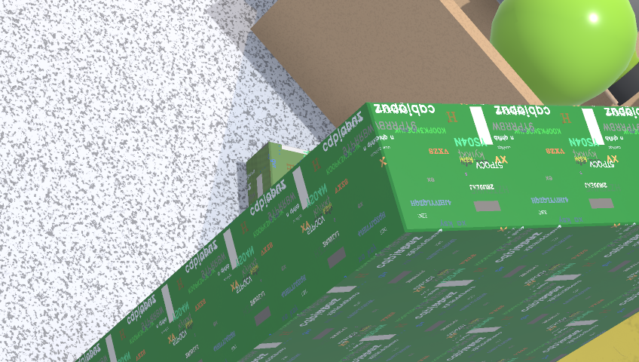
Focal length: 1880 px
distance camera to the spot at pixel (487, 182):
27.5 in
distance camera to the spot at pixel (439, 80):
38.8 in
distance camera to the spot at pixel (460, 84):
38.5 in
